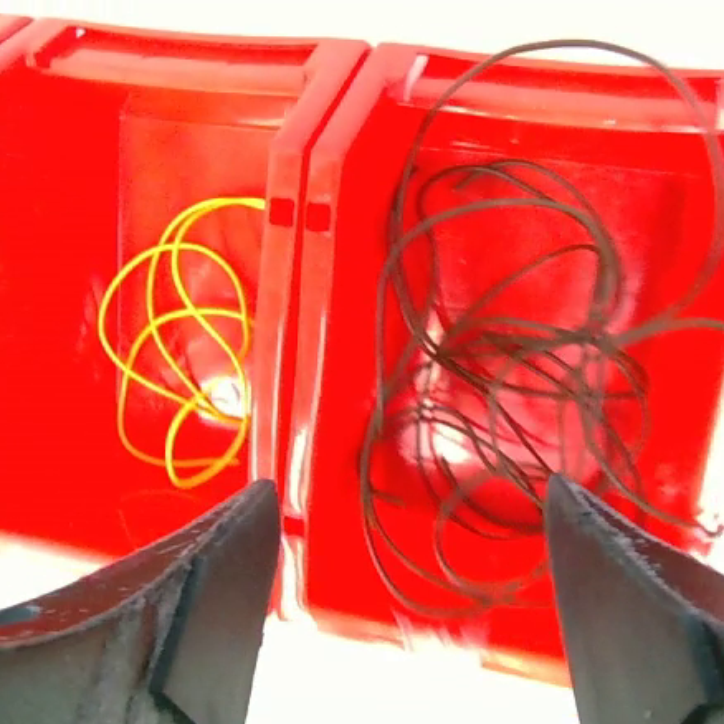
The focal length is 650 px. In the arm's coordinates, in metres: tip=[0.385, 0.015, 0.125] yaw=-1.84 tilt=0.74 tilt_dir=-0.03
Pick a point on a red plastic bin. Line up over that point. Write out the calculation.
Red plastic bin: pixel (86, 133)
Spot straight below the gripper: (474, 411)
Gap right in the picture ~ -0.141 m
Gap up in the picture ~ 0.102 m
Picture right, in the arm's axes = (cos(yaw), sin(yaw)) = (cos(-1.84), sin(-1.84)) = (-0.266, -0.964)
Picture up, in the arm's axes = (-sin(yaw), cos(yaw)) = (0.964, -0.266)
Move = gap right * picture right + gap up * picture up = -0.141 * (-0.266, -0.964) + 0.102 * (0.964, -0.266) = (0.136, 0.109) m
New position = tip + move = (0.385, 0.015) + (0.136, 0.109) = (0.521, 0.124) m
Length of the move = sqrt(0.136**2 + 0.109**2) = 0.174 m
Lined up before the move (within 0.02 m)? 0.174 >= 0.02, so no
